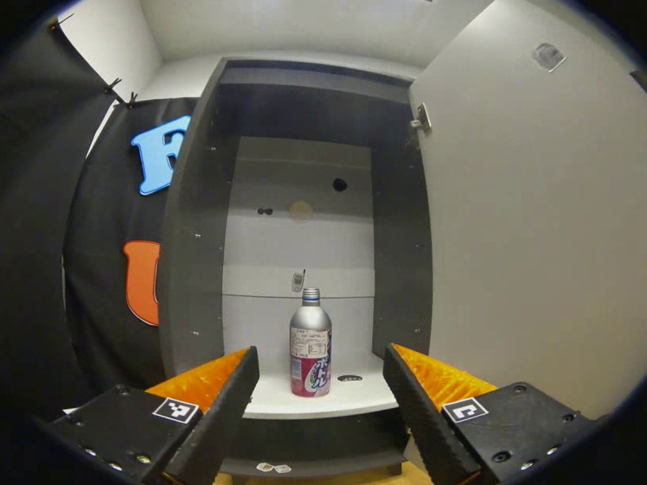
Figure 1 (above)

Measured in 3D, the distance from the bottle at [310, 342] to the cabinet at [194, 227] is 24.0 cm.
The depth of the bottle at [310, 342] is 31.7 cm.
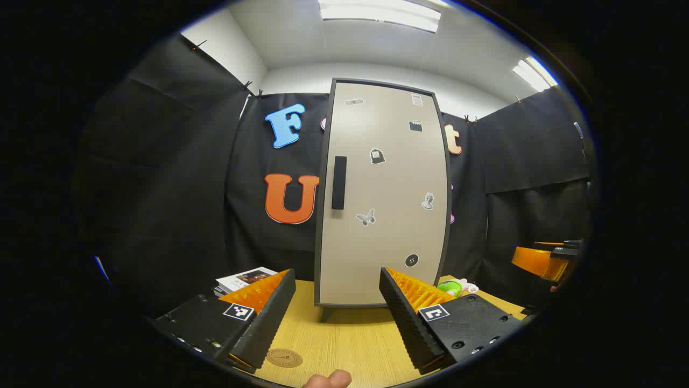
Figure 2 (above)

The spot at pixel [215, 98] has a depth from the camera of 68.7 cm.
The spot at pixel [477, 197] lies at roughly 92.3 cm from the camera.
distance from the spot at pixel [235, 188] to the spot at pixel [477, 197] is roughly 152.7 cm
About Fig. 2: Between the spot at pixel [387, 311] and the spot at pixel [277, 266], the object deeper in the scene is the spot at pixel [277, 266].
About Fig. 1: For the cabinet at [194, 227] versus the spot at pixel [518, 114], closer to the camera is the spot at pixel [518, 114].
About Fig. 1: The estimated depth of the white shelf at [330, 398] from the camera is 31.5 cm.
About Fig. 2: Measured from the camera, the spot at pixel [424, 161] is 45.7 cm away.
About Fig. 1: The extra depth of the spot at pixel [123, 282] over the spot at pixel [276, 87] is 24.9 cm.
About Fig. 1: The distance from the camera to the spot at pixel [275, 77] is 34.2 cm.
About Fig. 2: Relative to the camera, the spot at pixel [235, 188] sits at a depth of 83.6 cm.
